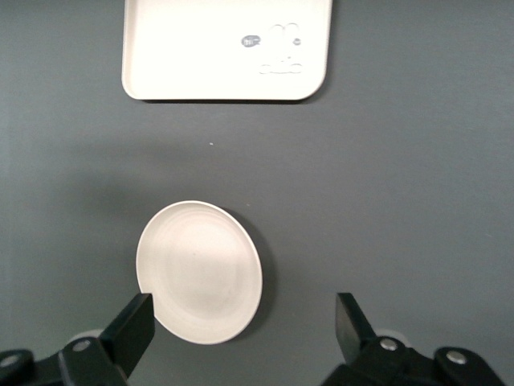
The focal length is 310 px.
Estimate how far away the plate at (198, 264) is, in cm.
42.1
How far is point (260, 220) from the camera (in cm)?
41.8
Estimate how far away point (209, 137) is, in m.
0.437
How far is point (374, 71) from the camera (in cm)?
36.3
